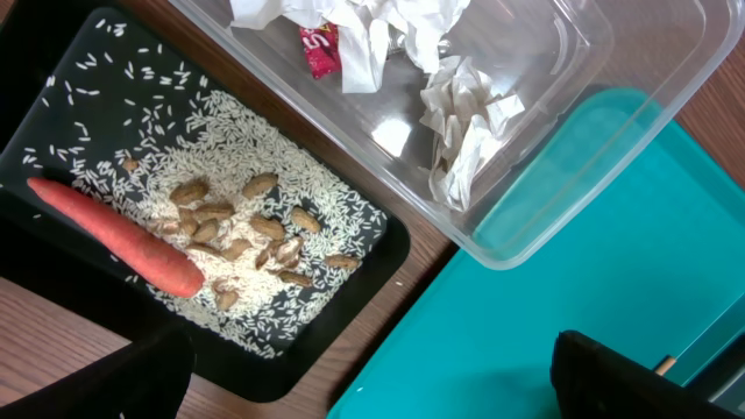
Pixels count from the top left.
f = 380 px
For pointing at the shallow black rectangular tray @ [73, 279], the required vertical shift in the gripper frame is down.
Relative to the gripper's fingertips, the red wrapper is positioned 32 mm left, 65 mm up and 176 mm forward.
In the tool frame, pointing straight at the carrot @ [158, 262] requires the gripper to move down.
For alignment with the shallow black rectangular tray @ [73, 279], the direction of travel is left.
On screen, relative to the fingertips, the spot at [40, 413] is lower.
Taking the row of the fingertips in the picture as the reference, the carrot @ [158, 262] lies above it.
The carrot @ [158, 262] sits 231 mm from the gripper's fingertips.
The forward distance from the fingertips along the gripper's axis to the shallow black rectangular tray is 150 mm.
